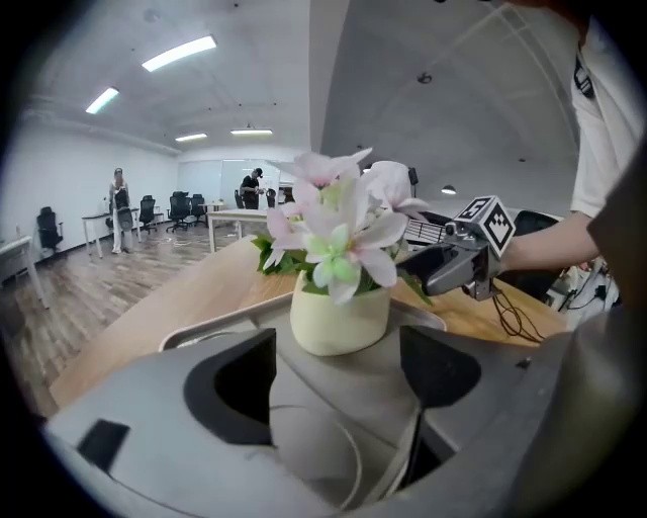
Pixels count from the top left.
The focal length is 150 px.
Can you tell how far the spot at pixel column 286, row 292 is from the camera, in centimeters? Answer in a sentence. The camera is separated from the spot at pixel column 286, row 292 by 30.7 cm.
Can you estimate how far the spot at pixel column 417, row 299 is from the cream pot @ column 339, row 319, in centimeters? Answer in a sentence. The estimated distance from the spot at pixel column 417, row 299 to the cream pot @ column 339, row 319 is 26.9 cm.
distance camera the cream pot @ column 339, row 319
I need it in centimeters. Answer in a sentence. The camera is separated from the cream pot @ column 339, row 319 by 16.6 cm.
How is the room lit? Brightly, by ceiling lights
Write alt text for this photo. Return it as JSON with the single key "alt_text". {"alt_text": "Wide-angle gripper view of a potted pink flower on a grey tray, with an office in the background"}
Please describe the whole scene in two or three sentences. A pot of pale pink flowers stands on a grey tray on a wooden table, with gripper jaws in the foreground. On the right, a person's arm reaches toward a second gripper-like device with a black-and-white marker cube on it. Behind is a bright office with white walls, desks, dark office chairs and two people standing.
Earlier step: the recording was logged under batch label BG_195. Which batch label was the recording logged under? BG_195
